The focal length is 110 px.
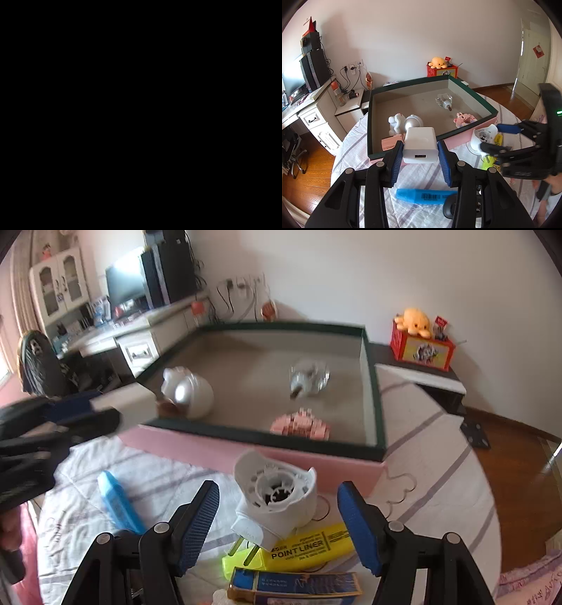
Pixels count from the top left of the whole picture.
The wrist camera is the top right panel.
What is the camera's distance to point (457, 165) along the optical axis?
7.4cm

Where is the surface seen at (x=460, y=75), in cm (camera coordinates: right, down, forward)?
(63.0, -61.5, 150.7)

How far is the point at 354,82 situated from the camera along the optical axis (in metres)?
1.06

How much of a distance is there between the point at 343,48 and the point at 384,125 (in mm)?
1170

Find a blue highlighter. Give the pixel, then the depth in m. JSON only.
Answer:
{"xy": [422, 195], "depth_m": 0.135}

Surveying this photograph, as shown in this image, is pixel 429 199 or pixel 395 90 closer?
pixel 429 199

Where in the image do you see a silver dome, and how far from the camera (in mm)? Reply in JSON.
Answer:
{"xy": [413, 121], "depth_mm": 215}

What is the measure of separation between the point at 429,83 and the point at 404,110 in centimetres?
13.8

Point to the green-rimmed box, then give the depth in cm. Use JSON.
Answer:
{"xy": [473, 92], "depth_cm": 27.7}

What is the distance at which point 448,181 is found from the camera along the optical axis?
66mm

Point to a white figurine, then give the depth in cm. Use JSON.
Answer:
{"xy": [395, 124], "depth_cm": 21.6}

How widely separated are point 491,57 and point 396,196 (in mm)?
2243

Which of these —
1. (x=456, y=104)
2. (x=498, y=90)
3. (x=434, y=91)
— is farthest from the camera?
(x=498, y=90)

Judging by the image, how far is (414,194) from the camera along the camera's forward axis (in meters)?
0.14

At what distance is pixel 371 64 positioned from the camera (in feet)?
3.37

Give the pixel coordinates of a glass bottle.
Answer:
(444, 101)

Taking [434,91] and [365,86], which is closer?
[434,91]

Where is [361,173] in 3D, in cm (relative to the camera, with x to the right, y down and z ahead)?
(-4.6, 4.6, 6.8)

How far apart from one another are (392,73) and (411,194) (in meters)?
1.26

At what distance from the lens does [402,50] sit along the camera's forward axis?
1.05m

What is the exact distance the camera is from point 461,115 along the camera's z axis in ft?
0.83

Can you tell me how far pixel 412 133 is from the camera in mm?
123

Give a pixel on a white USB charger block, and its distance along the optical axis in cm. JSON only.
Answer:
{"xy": [420, 142], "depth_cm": 11.0}
